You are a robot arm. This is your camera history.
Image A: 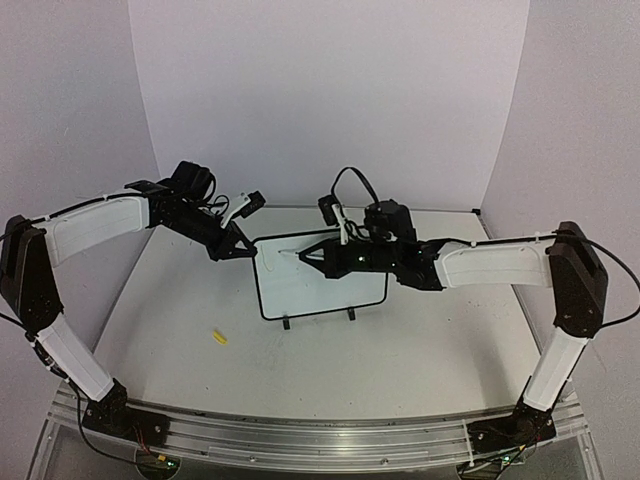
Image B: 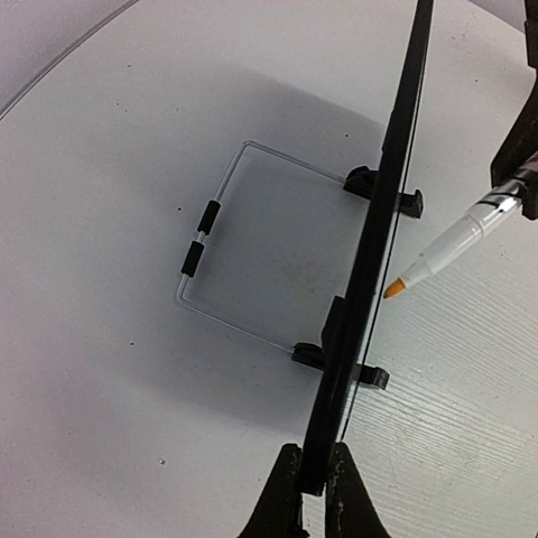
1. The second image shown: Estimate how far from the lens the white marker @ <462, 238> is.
106 mm
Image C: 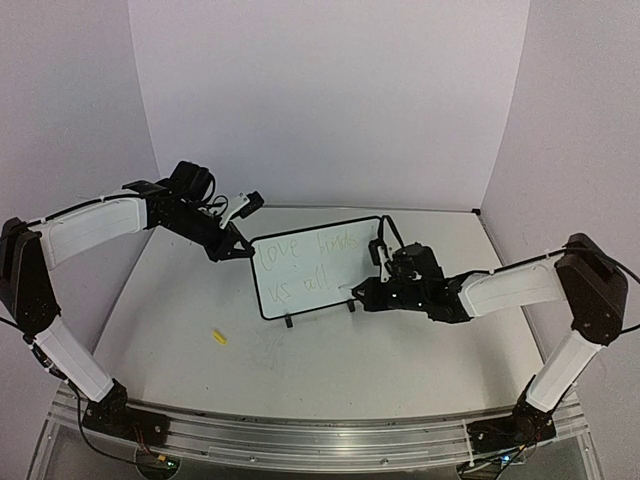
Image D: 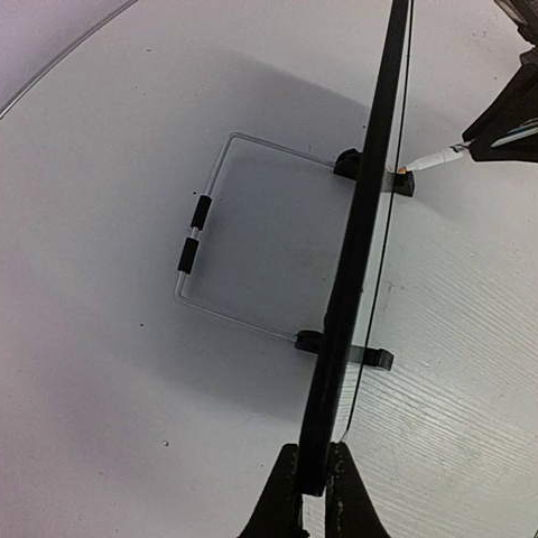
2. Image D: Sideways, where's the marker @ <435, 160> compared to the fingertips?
Right by 85 mm
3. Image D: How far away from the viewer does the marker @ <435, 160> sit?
265 mm
